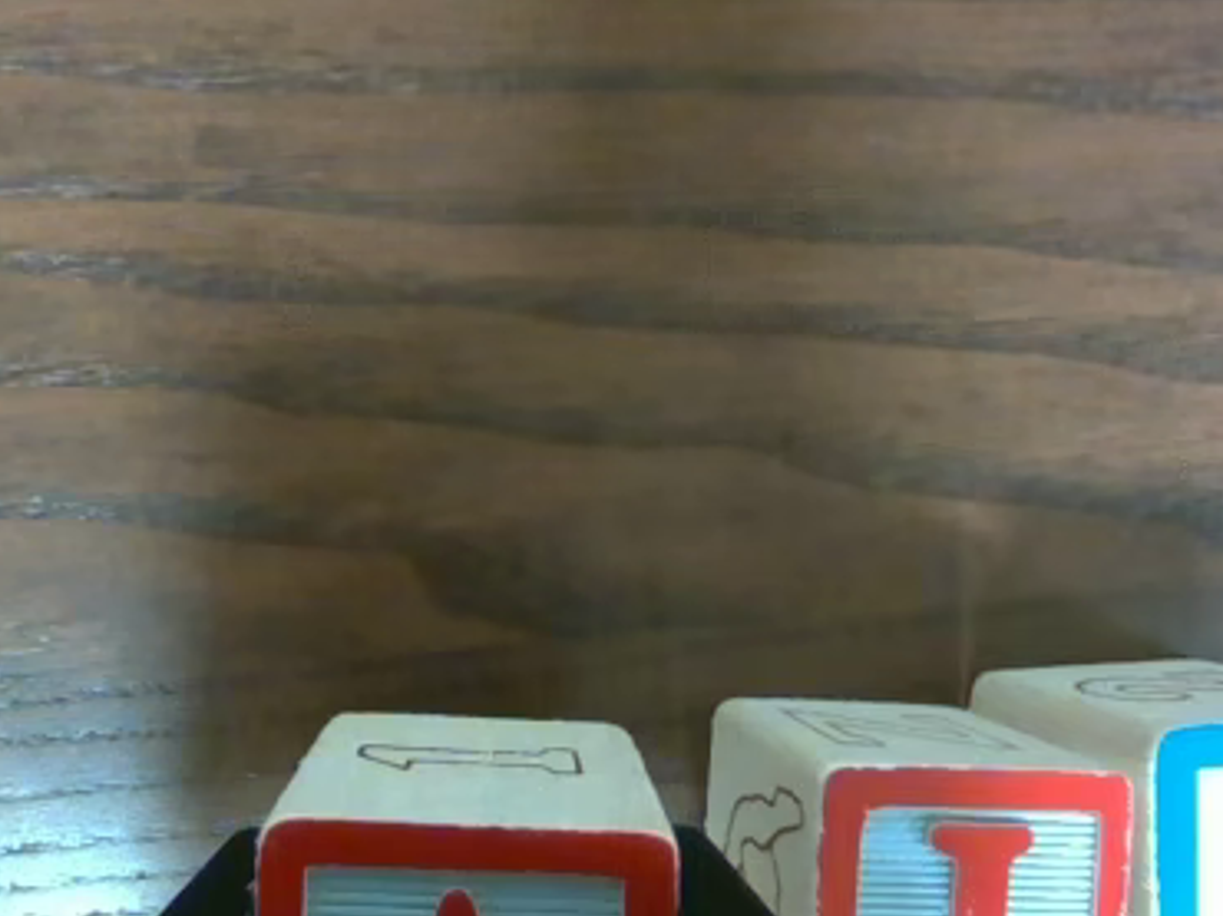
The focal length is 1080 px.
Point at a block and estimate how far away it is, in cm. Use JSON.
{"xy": [471, 864], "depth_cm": 7.5}
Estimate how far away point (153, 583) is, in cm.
11.8
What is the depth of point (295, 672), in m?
0.119
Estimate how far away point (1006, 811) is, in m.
0.094
